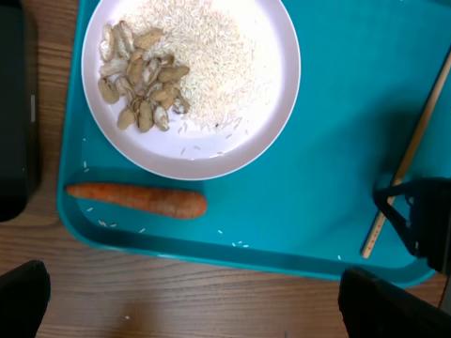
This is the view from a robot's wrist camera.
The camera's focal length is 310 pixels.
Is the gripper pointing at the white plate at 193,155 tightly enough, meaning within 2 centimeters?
no
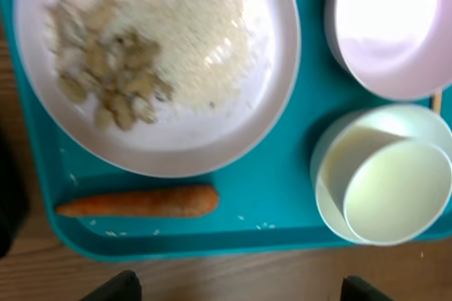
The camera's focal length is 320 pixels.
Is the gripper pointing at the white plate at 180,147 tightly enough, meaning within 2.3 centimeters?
no
